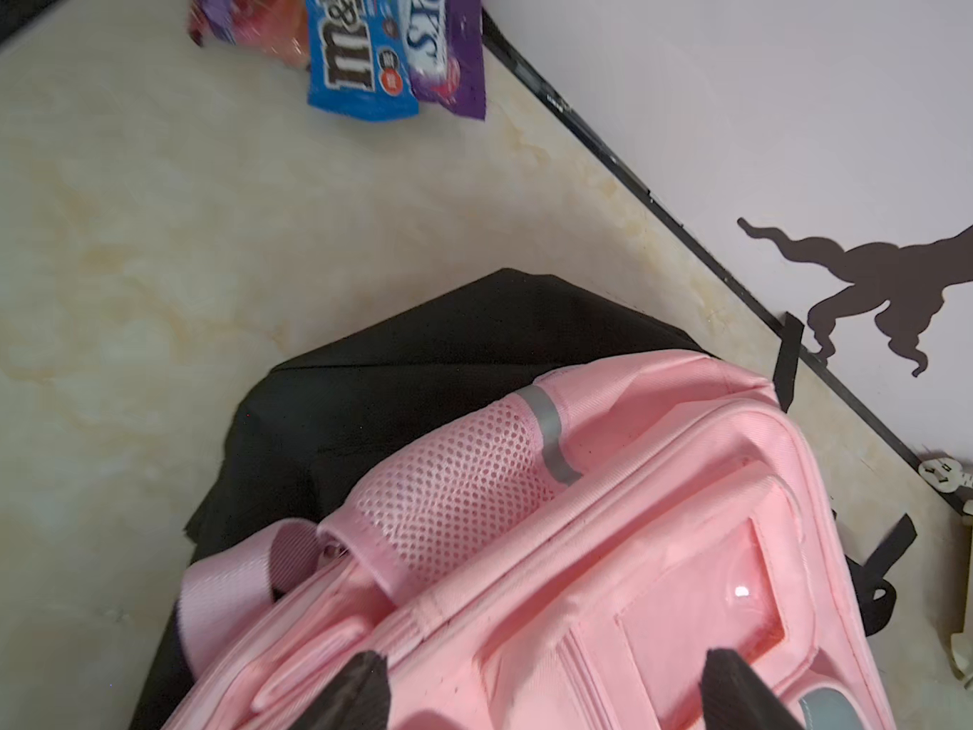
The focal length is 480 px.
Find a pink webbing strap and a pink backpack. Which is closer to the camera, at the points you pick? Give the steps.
Pink webbing strap: at (232, 580), depth: about 15.5 cm
Pink backpack: at (602, 530), depth: about 17.6 cm
Compare the depths: 15.5 < 17.6
Answer: pink webbing strap
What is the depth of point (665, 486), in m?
0.188
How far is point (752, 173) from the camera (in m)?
0.394
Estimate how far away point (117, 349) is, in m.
0.226
